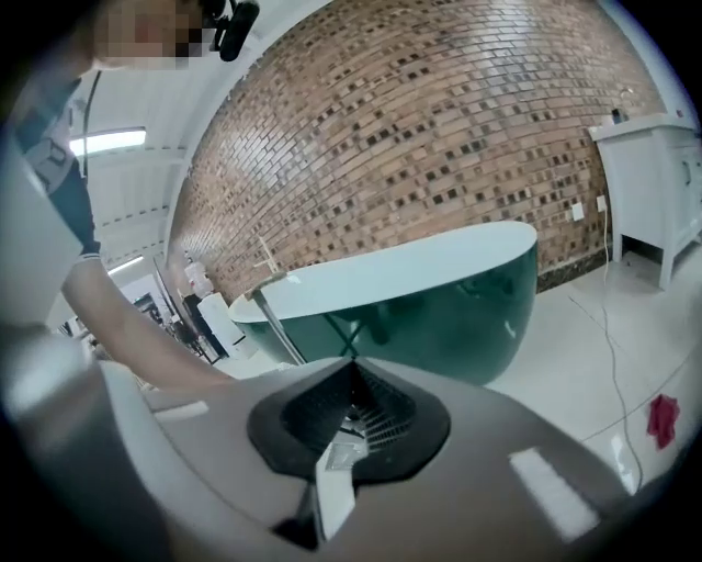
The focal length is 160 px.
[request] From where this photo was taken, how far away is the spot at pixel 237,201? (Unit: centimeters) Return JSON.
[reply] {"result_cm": 119.7}
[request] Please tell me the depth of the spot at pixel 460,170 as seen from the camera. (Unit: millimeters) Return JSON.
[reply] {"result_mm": 643}
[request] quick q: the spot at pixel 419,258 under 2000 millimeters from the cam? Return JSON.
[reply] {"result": true}
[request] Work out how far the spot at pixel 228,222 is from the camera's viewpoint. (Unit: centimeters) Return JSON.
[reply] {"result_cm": 134.2}
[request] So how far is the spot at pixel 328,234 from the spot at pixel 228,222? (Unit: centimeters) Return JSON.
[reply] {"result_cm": 113.1}
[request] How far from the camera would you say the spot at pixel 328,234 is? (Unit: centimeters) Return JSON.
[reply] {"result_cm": 103.2}
